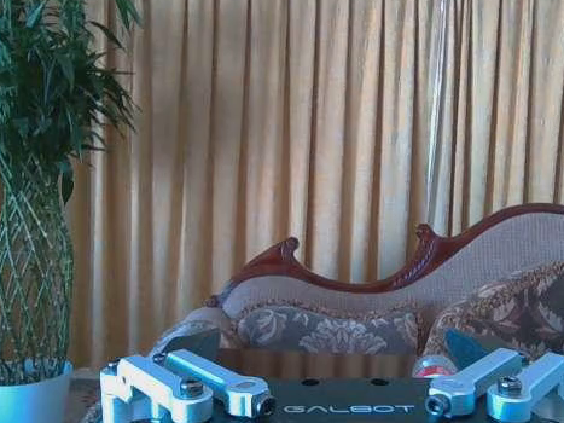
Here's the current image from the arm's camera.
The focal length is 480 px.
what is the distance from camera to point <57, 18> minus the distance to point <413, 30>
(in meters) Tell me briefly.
About -0.36 meters.
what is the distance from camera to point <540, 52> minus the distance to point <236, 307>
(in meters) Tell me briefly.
About 0.56 meters.
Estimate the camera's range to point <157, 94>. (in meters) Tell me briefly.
Close to 2.56 meters.
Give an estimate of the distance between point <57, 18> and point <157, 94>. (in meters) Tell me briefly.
That's roughly 0.59 meters.
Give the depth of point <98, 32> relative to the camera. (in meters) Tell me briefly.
It's 2.53 meters away.
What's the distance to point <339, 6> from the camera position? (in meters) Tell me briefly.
Roughly 2.49 meters from the viewpoint.
